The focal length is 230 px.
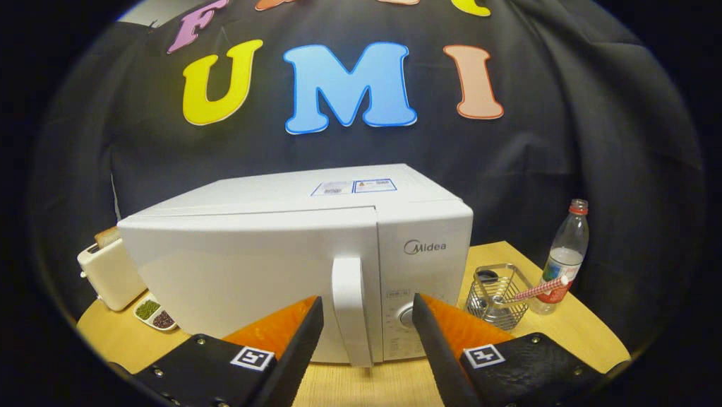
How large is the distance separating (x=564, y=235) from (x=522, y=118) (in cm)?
49.8

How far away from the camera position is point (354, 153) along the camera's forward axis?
58.5cm

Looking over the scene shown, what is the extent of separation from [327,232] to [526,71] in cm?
80.6

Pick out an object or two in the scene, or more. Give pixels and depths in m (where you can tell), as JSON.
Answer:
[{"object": "toaster", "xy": [109, 272]}, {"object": "desk", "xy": [363, 396]}, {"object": "upright door handle", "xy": [351, 311]}, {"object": "microwave", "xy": [265, 254], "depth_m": 0.153}, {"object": "plastic bottle", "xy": [564, 254], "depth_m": 0.212}, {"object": "wire basket", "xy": [497, 293]}]

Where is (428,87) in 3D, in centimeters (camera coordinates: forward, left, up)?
(53.5, -18.0, 36.1)

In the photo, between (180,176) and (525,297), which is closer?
(525,297)

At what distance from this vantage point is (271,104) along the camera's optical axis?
545 mm

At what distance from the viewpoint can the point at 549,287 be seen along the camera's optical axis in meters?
0.170

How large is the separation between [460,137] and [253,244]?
590 millimetres

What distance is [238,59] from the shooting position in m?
0.497

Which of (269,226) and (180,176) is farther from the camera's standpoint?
(180,176)

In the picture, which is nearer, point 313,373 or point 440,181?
point 313,373

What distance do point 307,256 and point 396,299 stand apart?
7.9 centimetres

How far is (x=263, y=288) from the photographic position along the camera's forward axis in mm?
163

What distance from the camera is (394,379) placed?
191 mm

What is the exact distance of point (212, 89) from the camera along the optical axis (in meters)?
0.514

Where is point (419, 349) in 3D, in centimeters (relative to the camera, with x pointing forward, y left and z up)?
(19.7, -6.2, -18.1)

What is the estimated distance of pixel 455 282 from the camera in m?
0.159
